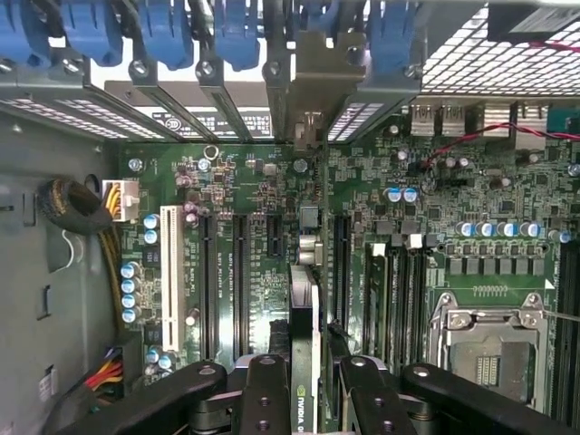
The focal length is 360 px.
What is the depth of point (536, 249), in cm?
22.1
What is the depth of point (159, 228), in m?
0.21
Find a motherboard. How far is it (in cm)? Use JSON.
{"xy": [433, 262], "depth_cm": 22.1}
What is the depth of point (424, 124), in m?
0.20
